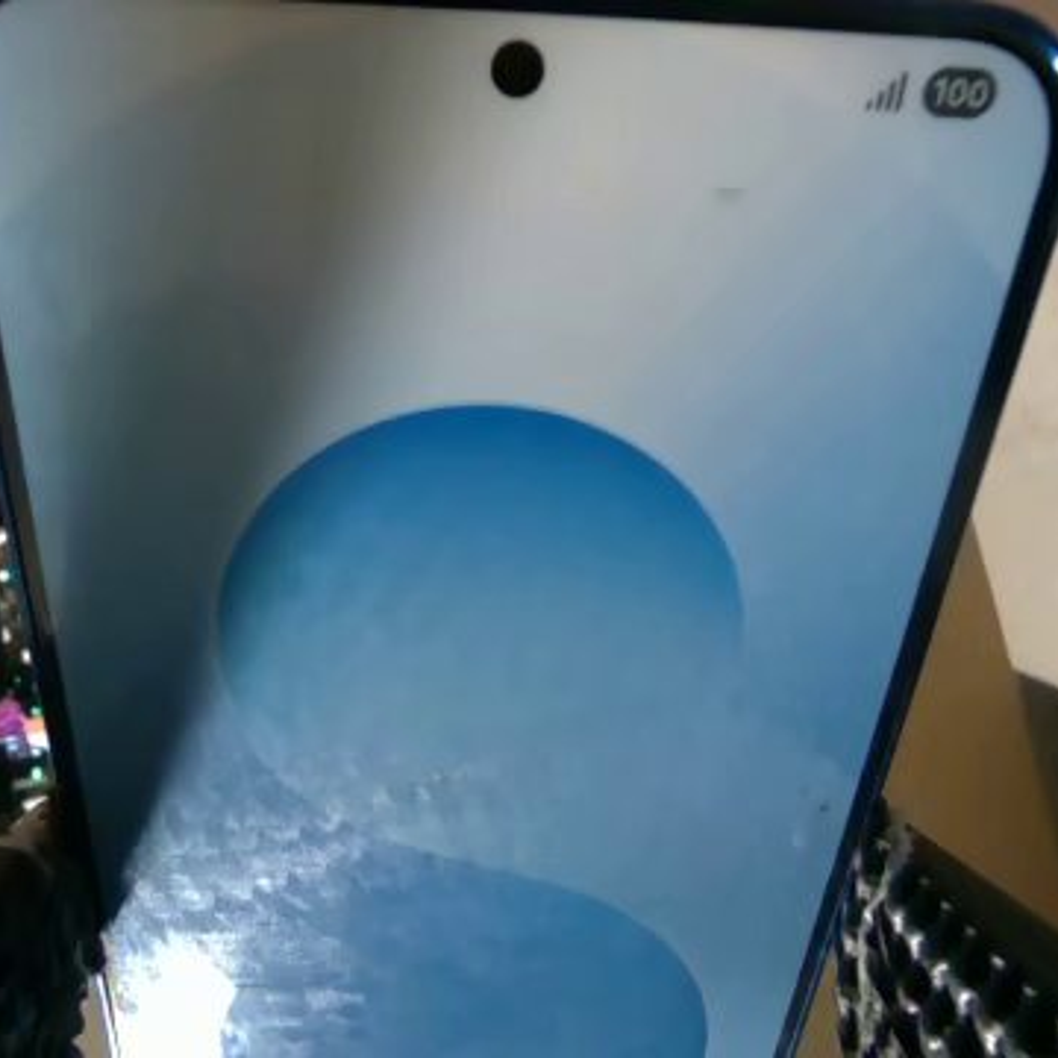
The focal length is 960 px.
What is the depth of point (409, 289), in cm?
6.7
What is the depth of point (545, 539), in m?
0.075
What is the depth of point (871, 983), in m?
0.085
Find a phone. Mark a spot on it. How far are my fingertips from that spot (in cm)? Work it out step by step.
Where the fingertips would meet: at (465, 867), depth ≈ 9.5 cm
Phone: at (498, 304), depth ≈ 6.7 cm
Ahead = object depth - fingertip depth = 6.7 - 9.5 = -2.8 cm
Right of the fingertips ≈ 0.3 cm
Down from the fingertips ≈ -5.0 cm
Total distance = sqrt(ahead^2 + right^2 + down^2) = sqrt((-2.8)^2 + 0.3^2 + (-5.0)^2) = 5.7 cm
